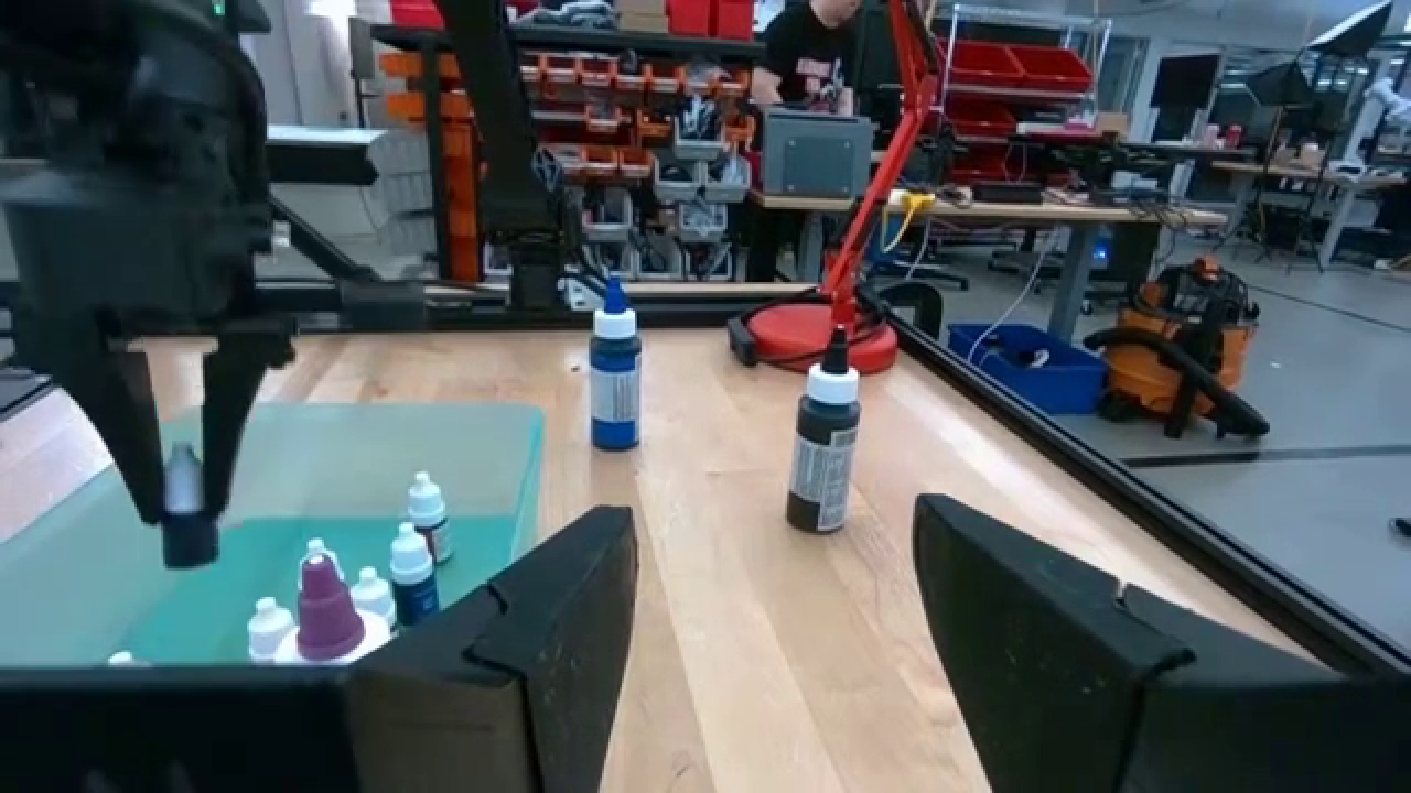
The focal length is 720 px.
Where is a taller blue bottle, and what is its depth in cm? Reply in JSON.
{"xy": [614, 351], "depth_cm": 45.4}
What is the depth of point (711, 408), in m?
0.551
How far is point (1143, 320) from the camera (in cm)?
246.4
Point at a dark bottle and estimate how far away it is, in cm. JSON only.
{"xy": [830, 410], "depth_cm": 37.2}
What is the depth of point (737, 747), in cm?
26.8
